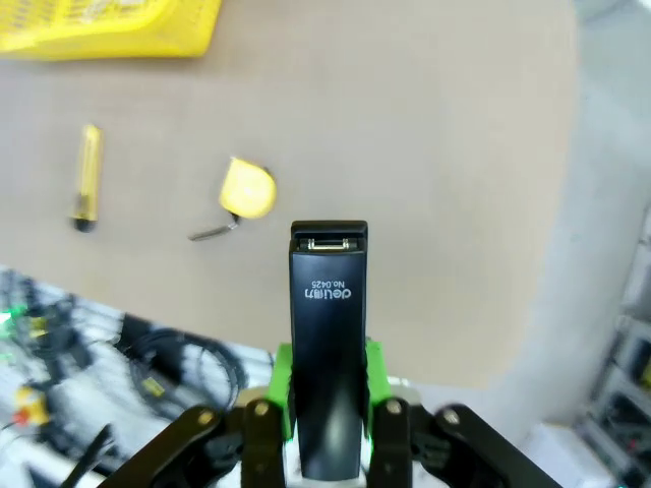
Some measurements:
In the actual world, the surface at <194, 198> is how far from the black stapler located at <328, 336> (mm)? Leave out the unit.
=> 361
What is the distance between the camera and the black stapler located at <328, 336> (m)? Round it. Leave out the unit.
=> 0.12
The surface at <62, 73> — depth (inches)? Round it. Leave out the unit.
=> 15
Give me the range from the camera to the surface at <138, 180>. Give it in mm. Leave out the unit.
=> 424
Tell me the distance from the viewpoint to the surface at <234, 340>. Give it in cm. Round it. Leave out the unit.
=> 47
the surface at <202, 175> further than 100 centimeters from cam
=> No
